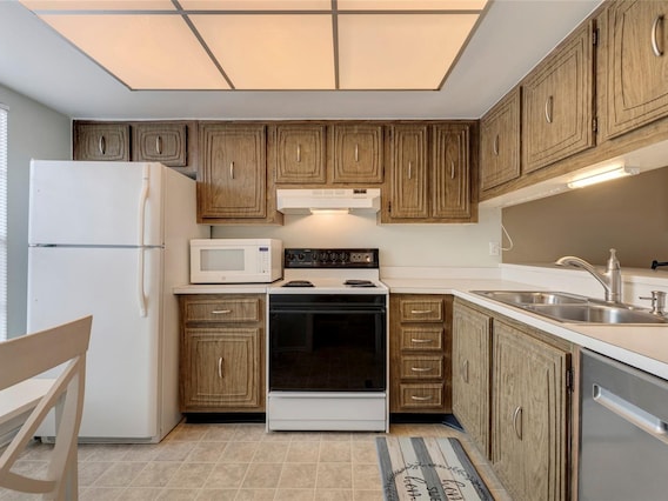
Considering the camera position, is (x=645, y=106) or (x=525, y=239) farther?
(x=525, y=239)

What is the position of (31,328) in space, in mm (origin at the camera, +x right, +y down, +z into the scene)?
(-1763, 456, 1934)

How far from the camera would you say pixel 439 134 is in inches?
98.6

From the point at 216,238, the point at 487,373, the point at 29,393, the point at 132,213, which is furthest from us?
the point at 216,238

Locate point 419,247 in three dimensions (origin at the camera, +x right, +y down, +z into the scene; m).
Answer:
(0.72, -0.02, 2.76)

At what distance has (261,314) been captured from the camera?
221 centimetres

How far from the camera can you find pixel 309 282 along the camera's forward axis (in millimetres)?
2401

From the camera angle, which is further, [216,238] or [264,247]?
[216,238]

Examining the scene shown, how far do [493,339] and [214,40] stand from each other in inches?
75.4

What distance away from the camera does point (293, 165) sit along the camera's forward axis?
8.29 ft

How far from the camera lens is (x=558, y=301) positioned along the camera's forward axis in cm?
181

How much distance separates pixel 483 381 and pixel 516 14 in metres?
1.70

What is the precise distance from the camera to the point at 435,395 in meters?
2.17

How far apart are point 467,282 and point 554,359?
132 cm

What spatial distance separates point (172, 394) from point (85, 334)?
1508 mm

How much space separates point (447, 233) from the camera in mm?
2750

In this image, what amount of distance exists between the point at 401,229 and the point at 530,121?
4.01 ft

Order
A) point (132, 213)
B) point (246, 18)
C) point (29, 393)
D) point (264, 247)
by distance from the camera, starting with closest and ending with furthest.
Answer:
point (29, 393), point (246, 18), point (132, 213), point (264, 247)

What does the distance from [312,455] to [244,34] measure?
220 cm

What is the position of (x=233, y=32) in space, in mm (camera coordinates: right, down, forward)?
(-436, -947, 1430)

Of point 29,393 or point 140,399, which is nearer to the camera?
point 29,393

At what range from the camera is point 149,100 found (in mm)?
2236

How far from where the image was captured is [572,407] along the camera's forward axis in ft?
3.48
